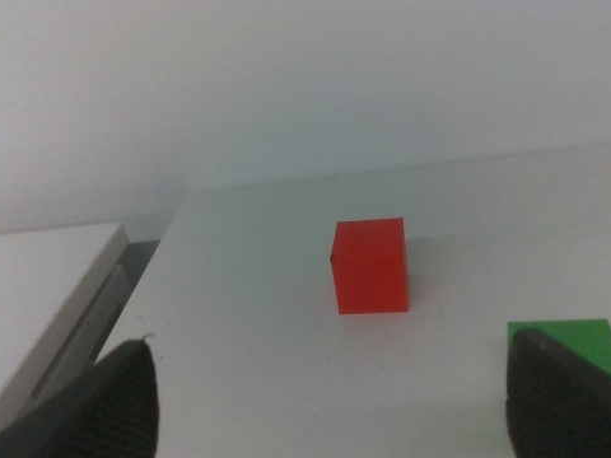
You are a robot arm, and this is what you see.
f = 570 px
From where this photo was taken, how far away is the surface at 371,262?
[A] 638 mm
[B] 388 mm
[B] 388 mm
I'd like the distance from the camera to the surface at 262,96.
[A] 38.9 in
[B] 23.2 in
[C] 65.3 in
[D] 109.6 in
[B] 23.2 in
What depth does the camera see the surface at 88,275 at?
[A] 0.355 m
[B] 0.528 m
[B] 0.528 m
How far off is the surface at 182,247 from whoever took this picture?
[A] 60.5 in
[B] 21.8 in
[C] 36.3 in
[B] 21.8 in
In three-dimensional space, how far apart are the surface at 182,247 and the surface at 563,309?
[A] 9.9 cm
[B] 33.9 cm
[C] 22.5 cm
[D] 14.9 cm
[B] 33.9 cm
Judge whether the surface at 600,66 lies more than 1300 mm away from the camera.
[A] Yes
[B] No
[B] No
